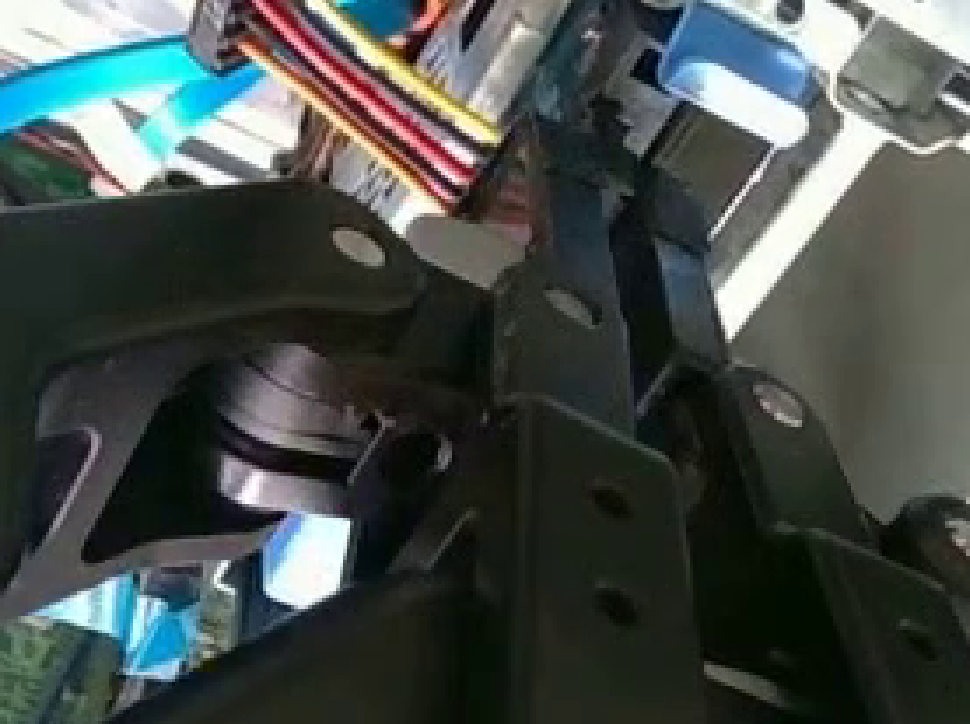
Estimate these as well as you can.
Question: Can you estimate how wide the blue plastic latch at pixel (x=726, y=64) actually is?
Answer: 10 millimetres

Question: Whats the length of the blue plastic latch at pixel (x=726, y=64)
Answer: 16 millimetres

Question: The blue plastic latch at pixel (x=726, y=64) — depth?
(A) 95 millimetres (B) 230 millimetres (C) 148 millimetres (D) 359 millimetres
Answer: C

